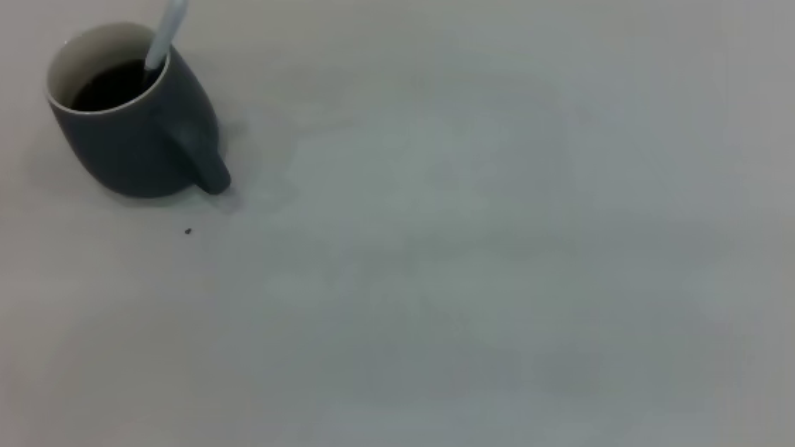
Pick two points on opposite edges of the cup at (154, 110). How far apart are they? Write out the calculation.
True size ≈ 9.3 cm
Edges: (74, 151), (201, 87)
Size in pixels = √((201 - 74)² + (151 - 87)²) = 142 px
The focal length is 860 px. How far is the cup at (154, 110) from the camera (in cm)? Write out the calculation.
Depth = focal length · true size / size in pixels = 860 · 9.3 / 142 = 56.3 cm
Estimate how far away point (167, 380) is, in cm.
53.2
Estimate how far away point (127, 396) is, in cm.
52.8
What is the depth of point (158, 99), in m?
0.541
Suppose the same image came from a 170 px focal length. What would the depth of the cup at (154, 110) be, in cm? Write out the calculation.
Depth = focal length · true size / size in pixels = 170 · 9.3 / 142 = 11.1 cm
